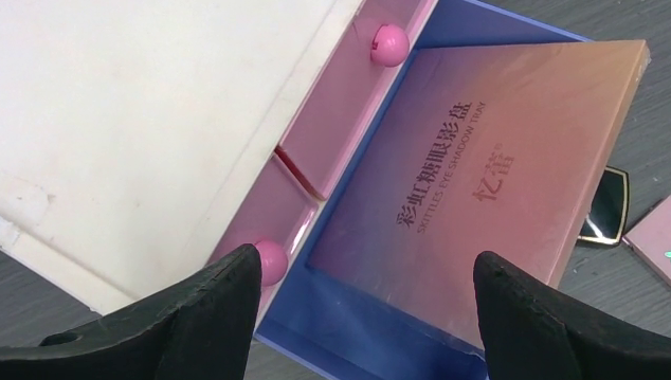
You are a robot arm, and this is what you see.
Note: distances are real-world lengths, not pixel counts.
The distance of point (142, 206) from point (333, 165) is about 9.2 cm.
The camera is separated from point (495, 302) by 11.7 cm.
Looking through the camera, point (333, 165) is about 22.7 cm away.
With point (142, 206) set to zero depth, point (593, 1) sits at 24.8 cm.
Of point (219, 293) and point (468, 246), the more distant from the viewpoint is point (468, 246).
